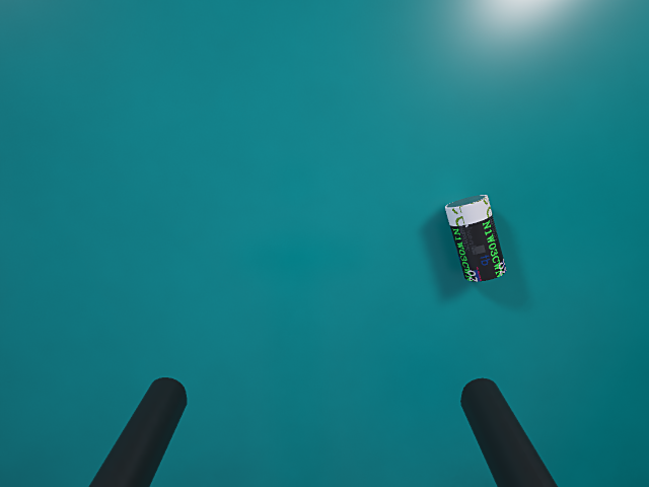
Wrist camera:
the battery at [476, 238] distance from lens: 23 cm.
